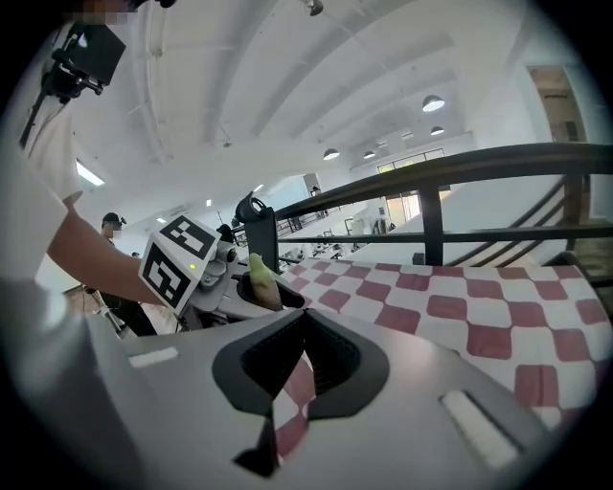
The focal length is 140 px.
Input: How far away from the viewer does the spot at pixel (218, 296) sit? (in cm) Use a full sentence.
Output: From the lens, the spot at pixel (218, 296) is about 13.5 centimeters away.
Input: The spot at pixel (231, 122) vs the railing near (431, 177): is the first one farther from the camera?
Output: yep
